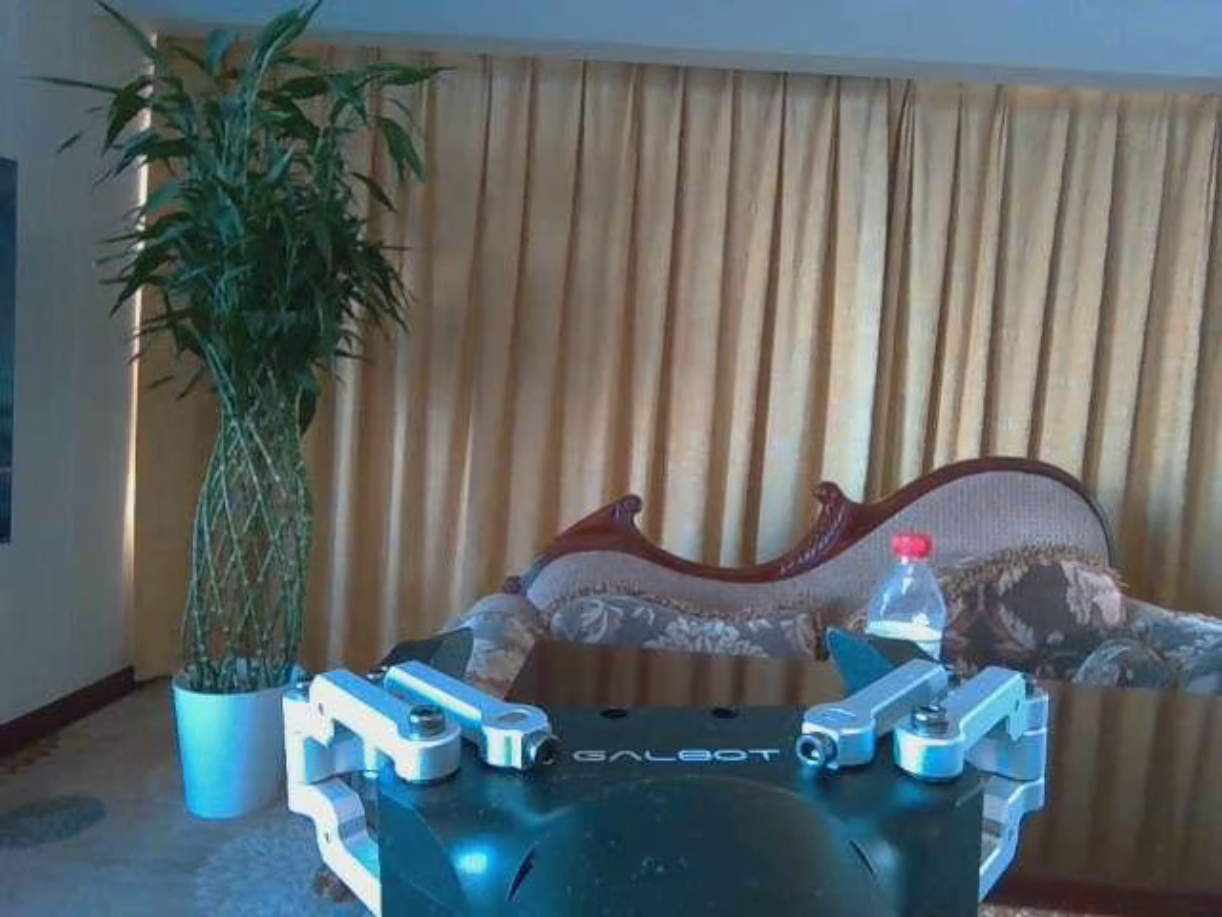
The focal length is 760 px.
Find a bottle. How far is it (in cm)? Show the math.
Location: (905, 602)
Opposite edges: (877, 587), (943, 598)
Size in pixels = √((943 − 877)² + (598 − 587)²) = 67 px
Actual size ≈ 5.5 cm
Depth = focal length × actual size ÷ size in pixels = 760 × 5.5 ÷ 67 = 62.4 cm
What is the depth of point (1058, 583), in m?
1.835
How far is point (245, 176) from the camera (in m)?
1.872
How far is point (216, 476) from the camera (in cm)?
196.3
